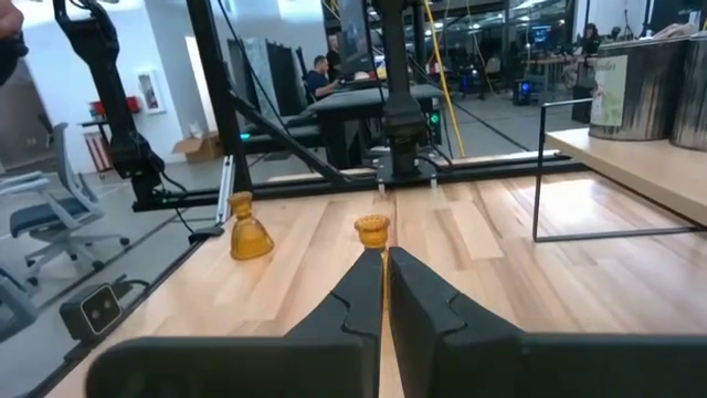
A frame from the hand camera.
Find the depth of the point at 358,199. 728 mm
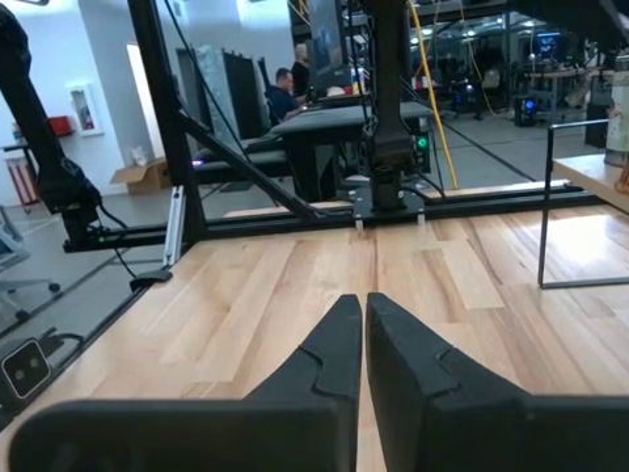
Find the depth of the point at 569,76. 4603 mm
